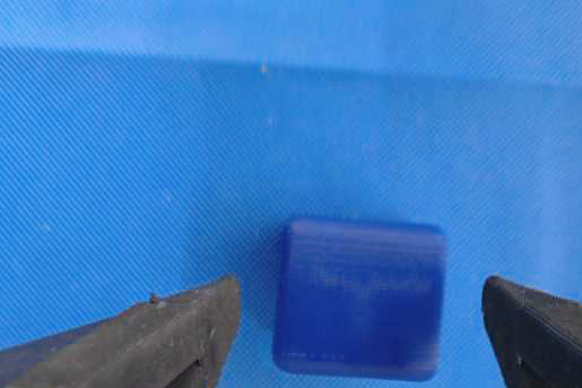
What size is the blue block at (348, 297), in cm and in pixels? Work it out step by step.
True size ~ 4.0 cm
Edge pixels: (277, 293), (441, 303)
Size in the image = sqrt((441 - 277)**2 + (303 - 293)**2) = 164 px
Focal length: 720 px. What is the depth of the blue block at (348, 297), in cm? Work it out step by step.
Distance from the camera = focal length * true size / size in the image = 720 * 4.0 / 164 = 17.6 cm
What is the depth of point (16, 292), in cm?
20.7
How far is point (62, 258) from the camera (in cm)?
20.7
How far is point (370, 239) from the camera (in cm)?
17.5
